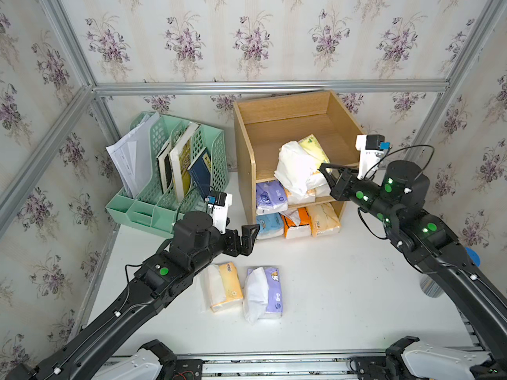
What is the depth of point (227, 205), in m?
0.632
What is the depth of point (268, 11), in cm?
82.7
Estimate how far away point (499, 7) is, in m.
0.771
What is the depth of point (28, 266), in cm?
72.5
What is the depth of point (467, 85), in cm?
92.0
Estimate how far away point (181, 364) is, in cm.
75.8
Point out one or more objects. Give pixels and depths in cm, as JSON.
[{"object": "white paper stack", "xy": [132, 155], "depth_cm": 93.1}, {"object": "yellow cover book", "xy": [180, 155], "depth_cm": 91.8}, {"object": "dark blue book", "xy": [200, 170], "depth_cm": 103.0}, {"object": "white cover book", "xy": [164, 158], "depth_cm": 97.4}]
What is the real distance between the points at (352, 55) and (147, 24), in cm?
63.3
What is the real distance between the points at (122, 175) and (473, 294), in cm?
94.8
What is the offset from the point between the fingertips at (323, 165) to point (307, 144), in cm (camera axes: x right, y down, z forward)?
-3.1, -5.6, 3.2
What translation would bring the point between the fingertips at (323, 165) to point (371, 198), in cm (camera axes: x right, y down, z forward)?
7.3, 7.4, -10.1
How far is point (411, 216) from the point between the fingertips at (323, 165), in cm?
22.6
